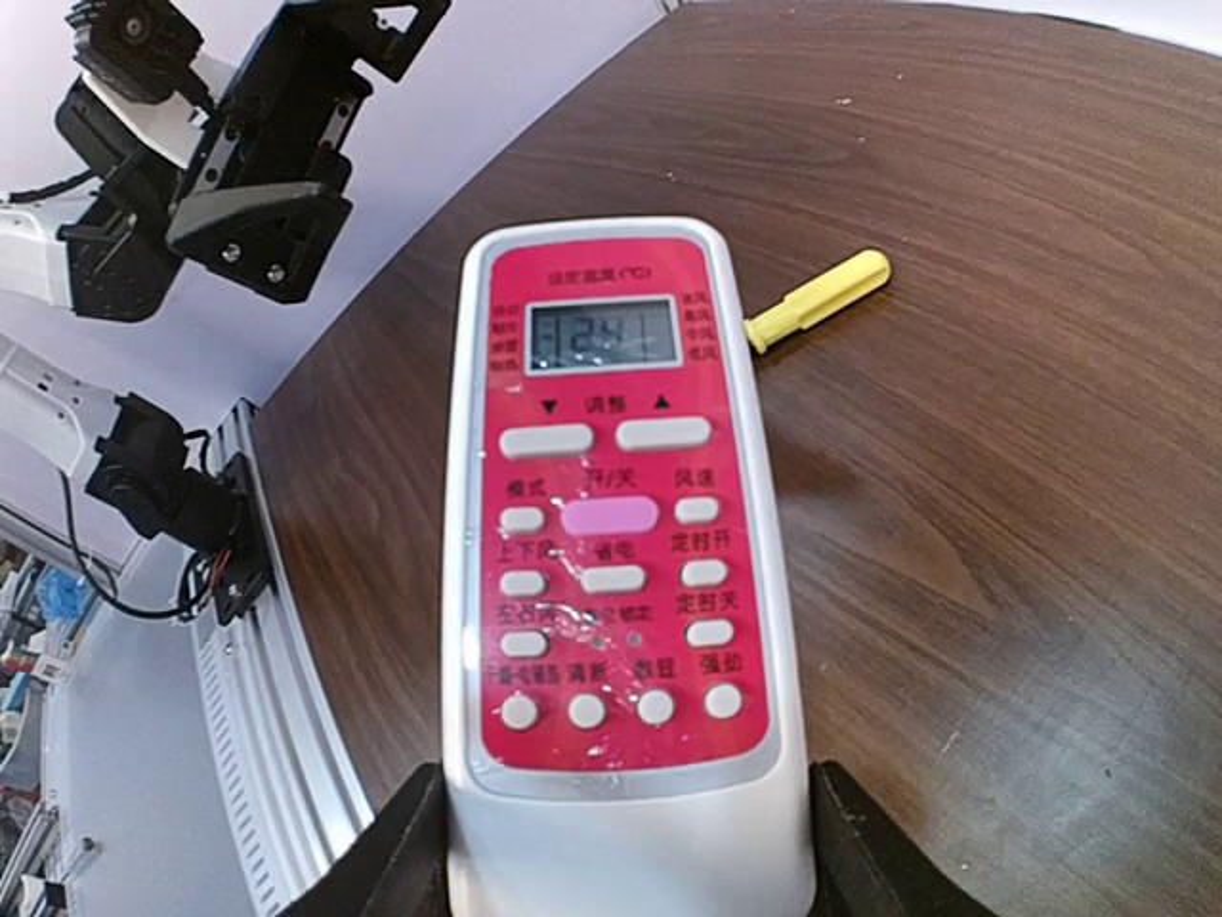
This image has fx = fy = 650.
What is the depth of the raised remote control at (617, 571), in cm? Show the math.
Physical size ≈ 5.2 cm
Endpoints: (443, 581), (783, 563)
Size in the image = √((783 − 443)² + (581 − 563)²) = 340 px
Distance from the camera = focal length × physical size / size in the image = 650 × 5.2 / 340 = 9.9 cm
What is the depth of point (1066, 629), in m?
0.186
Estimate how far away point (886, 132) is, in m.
0.360
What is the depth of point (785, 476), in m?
0.277
